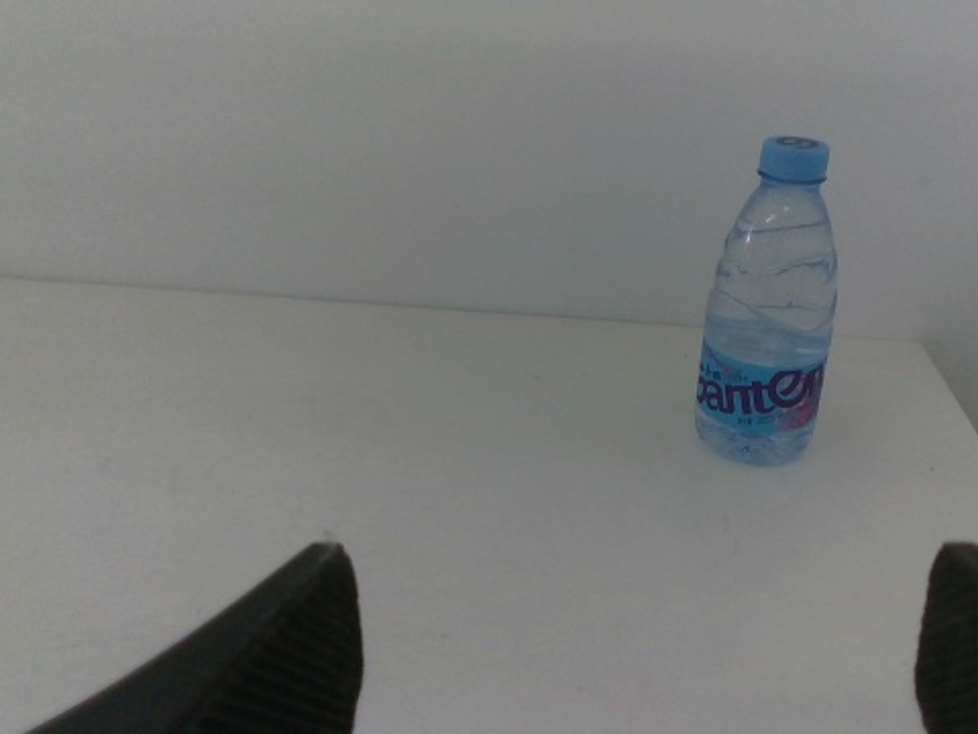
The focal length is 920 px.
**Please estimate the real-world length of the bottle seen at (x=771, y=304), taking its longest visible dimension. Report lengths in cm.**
16.6 cm.

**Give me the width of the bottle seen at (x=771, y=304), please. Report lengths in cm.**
6.1 cm.

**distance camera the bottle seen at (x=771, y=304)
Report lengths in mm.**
447 mm.

